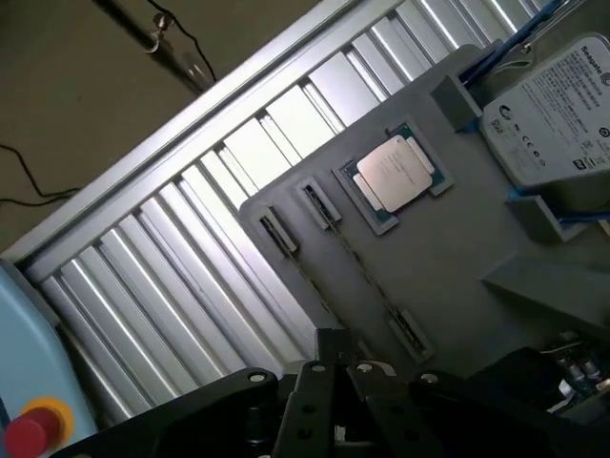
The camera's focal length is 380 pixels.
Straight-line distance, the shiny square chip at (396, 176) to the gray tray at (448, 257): 2.8 inches.
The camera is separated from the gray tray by 10.5 inches.
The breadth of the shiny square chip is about 1.7 inches.
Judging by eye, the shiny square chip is 10.0 inches from the camera.
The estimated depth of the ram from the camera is 10.6 inches.
